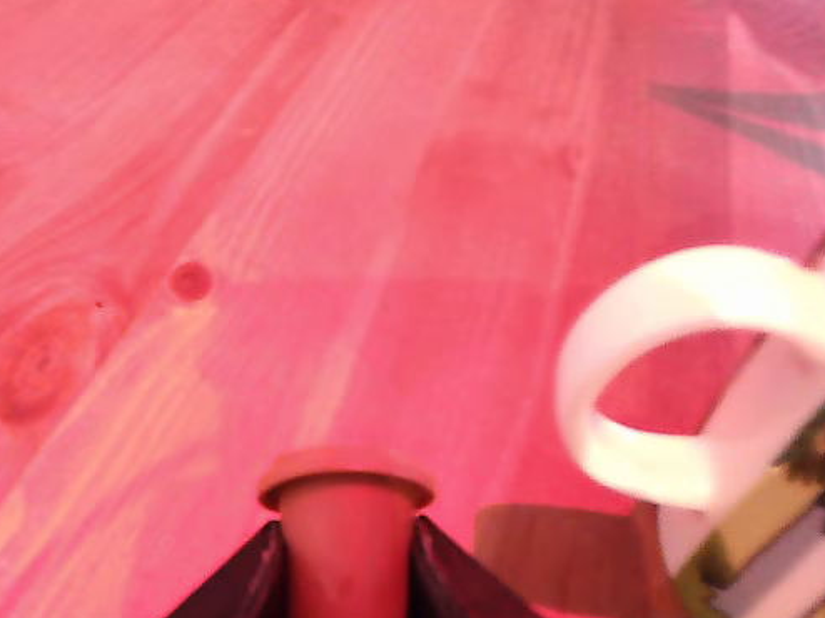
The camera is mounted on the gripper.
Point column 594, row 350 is 2.1 inches above the table.
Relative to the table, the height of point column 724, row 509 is 1.1 inches.
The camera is 5.3 inches above the table.
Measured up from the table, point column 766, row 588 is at 1.0 inches.
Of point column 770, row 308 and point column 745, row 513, point column 745, row 513 is lower.
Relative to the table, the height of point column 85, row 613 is 0.0 inches.
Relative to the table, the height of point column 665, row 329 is 2.4 inches.
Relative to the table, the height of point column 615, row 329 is 2.2 inches.
